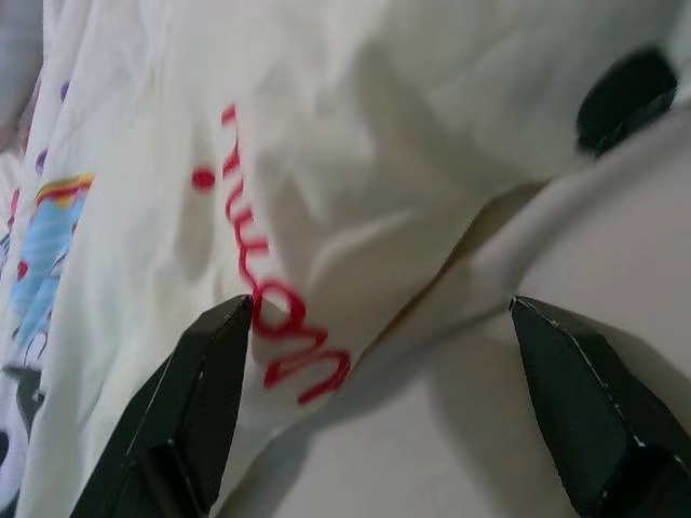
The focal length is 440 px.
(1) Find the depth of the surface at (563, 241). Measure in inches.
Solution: 4.4 in
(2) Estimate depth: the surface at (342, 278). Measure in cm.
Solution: 10.3 cm
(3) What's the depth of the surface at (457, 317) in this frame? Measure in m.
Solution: 0.123 m
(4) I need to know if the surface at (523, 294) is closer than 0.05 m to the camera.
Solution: no
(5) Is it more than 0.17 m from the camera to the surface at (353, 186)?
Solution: no
